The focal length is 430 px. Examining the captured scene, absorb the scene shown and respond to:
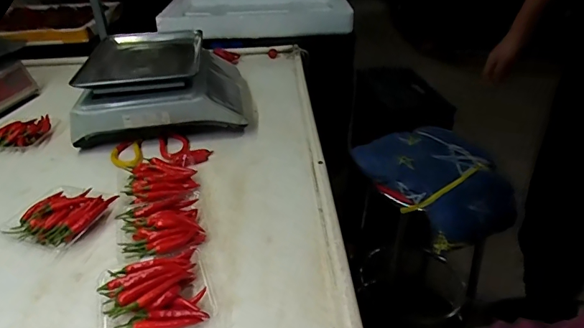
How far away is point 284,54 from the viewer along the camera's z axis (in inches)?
52.63

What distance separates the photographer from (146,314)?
1.541 feet

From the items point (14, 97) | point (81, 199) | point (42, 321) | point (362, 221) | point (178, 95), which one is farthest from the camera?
point (362, 221)

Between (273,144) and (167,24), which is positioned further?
(167,24)

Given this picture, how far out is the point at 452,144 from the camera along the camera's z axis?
115.1 centimetres

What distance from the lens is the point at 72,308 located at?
1.662 ft

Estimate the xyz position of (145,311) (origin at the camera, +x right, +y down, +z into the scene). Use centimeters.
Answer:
(-16.3, 16.5, 47.2)

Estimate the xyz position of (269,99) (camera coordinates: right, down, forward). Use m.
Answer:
(-0.060, -0.174, 1.146)

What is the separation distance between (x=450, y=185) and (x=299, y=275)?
1.972ft

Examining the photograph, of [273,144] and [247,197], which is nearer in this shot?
[247,197]

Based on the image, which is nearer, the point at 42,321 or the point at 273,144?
the point at 42,321

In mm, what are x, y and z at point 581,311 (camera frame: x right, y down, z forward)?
(906, 461, 1373)

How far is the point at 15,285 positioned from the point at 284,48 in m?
1.018

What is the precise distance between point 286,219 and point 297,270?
107 millimetres

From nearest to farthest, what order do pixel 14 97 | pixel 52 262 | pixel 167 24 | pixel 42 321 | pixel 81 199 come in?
pixel 42 321
pixel 52 262
pixel 81 199
pixel 14 97
pixel 167 24

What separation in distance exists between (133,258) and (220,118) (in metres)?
0.361

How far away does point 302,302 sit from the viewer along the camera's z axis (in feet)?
1.662

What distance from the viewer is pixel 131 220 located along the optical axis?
61.1cm

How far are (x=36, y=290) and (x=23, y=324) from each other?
5.2 cm

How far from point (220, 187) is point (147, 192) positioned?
0.120m

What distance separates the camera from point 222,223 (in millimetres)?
627

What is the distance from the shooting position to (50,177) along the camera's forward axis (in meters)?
0.758

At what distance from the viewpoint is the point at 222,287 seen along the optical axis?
52.7cm
